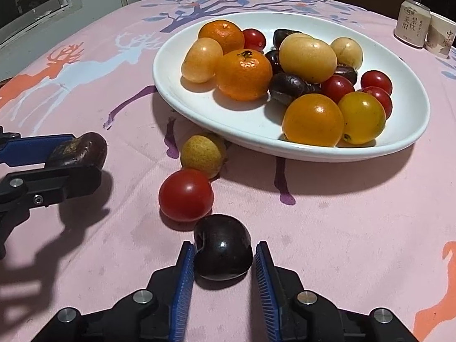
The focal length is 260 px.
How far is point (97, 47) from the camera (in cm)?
31.9
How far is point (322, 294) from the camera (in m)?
0.117
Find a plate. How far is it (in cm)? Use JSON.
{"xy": [253, 125], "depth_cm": 18.5}
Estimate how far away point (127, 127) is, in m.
0.201
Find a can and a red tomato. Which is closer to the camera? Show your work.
Can: pixel (412, 26), depth ≈ 31.1 cm
Red tomato: pixel (186, 192), depth ≈ 13.1 cm
Compare the depths: 13.1 < 31.1
Answer: red tomato
